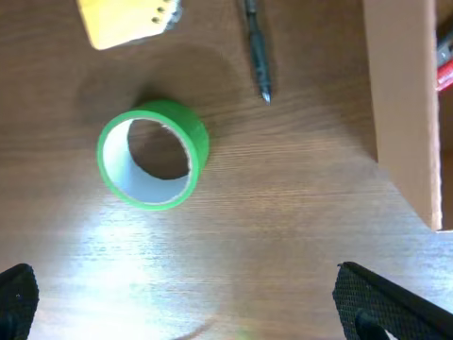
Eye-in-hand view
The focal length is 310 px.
Verify: TCP axis passes within 0.044m of the green tape roll at (150,193).
=> No.
Is the black pen at (256,37) at a distance of less than 0.086m from the tips of the gripper fingers?
=> No.
